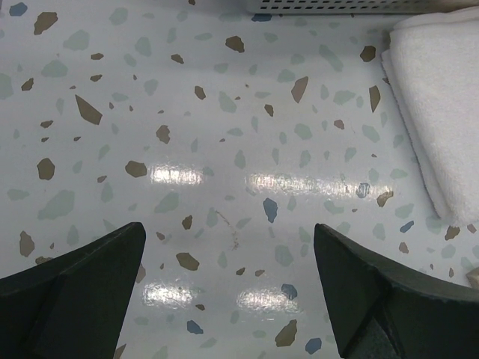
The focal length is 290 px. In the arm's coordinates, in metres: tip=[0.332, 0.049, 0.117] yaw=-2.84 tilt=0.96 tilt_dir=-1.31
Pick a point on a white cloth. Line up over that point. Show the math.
White cloth: pixel (431, 60)
Spot straight below the gripper: (225, 224)
Error right in the picture ≈ 0.176 m
Error up in the picture ≈ 0.140 m
Picture right, in the arm's axes = (cos(yaw), sin(yaw)) = (cos(-2.84), sin(-2.84)) = (-0.955, -0.297)
Picture up, in the arm's axes = (-sin(yaw), cos(yaw)) = (0.297, -0.955)
Move = error right * picture right + error up * picture up = 0.176 * (-0.955, -0.297) + 0.140 * (0.297, -0.955) = (-0.126, -0.186) m
New position = tip + move = (0.332, 0.049) + (-0.126, -0.186) = (0.206, -0.137) m
Length of the move = sqrt((-0.126)^2 + (-0.186)^2) = 0.225 m
Already lined up (within 0.02 m)? 0.225 >= 0.02, so no
